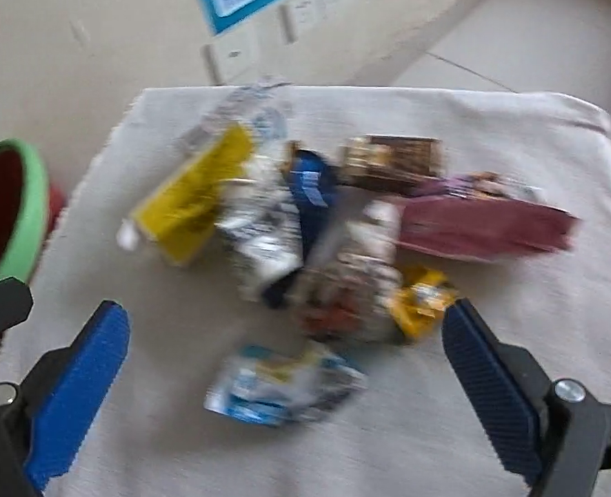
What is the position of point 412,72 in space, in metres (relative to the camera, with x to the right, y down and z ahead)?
(0.302, -0.480, 1.079)

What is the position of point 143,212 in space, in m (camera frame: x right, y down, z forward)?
(-0.122, -0.025, 0.305)

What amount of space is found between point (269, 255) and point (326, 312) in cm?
5.2

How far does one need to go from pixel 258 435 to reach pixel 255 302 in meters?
0.100

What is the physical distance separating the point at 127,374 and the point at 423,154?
294 mm

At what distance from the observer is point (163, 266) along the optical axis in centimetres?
34.4

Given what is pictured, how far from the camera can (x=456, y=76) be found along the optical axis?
105.4cm

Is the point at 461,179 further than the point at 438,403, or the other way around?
the point at 461,179

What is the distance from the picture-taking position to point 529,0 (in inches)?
47.83

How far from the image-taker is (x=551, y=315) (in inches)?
10.76

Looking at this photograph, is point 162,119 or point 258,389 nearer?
point 258,389

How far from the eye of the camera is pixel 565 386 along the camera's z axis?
76 millimetres

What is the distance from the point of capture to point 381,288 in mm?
240

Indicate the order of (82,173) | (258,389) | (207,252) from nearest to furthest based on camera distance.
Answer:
(258,389)
(207,252)
(82,173)

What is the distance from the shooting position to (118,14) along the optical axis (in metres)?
0.480

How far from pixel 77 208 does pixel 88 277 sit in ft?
0.283

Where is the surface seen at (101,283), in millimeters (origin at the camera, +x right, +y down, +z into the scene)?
(-178, 35, 343)

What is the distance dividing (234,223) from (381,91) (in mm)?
232

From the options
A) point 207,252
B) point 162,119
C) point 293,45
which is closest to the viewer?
point 207,252

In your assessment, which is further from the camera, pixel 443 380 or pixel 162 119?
pixel 162 119

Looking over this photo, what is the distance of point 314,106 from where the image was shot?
414 millimetres

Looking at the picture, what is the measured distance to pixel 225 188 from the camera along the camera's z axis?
27.3 cm

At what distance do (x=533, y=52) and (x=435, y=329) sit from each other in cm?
118.7
